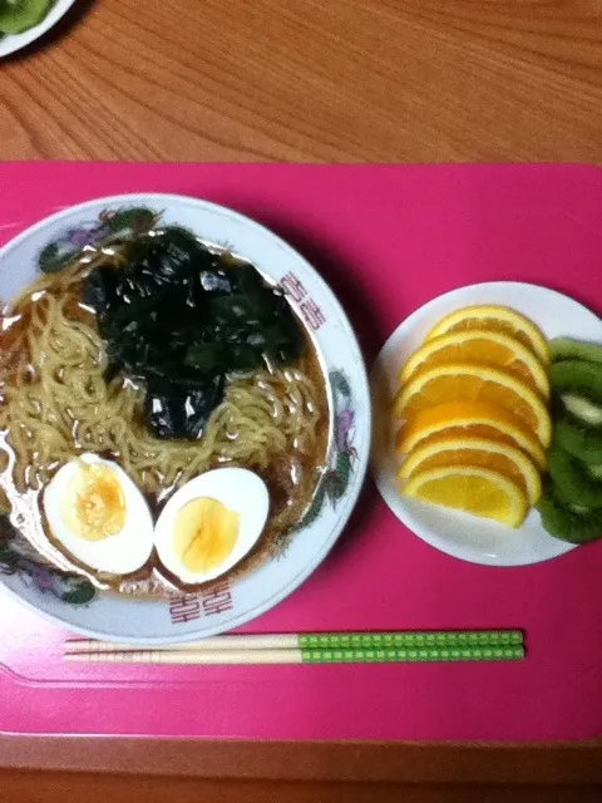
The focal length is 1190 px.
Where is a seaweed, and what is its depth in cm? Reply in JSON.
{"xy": [186, 325], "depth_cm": 55.4}
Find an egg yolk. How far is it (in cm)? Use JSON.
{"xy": [94, 503], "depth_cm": 55.7}
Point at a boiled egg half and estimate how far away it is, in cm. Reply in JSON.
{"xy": [99, 516], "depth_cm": 55.7}
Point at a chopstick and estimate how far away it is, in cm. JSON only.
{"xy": [316, 649], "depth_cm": 56.9}
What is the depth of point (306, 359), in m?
0.558
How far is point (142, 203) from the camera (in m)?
0.529
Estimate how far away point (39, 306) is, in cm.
56.1
